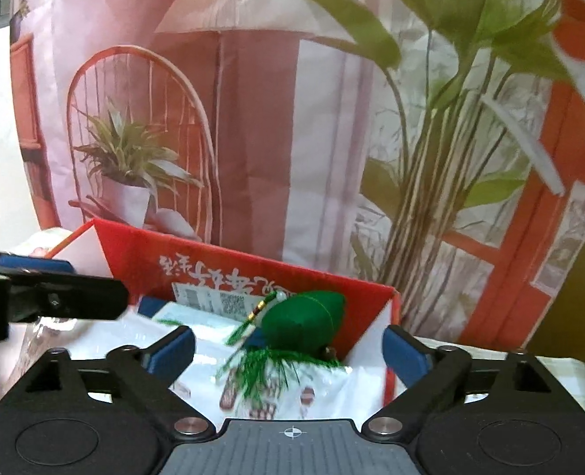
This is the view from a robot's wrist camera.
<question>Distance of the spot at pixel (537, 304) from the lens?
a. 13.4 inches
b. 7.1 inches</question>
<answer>a</answer>
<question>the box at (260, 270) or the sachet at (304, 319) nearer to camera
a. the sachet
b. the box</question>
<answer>a</answer>
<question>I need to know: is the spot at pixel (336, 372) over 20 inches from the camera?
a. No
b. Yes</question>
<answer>a</answer>
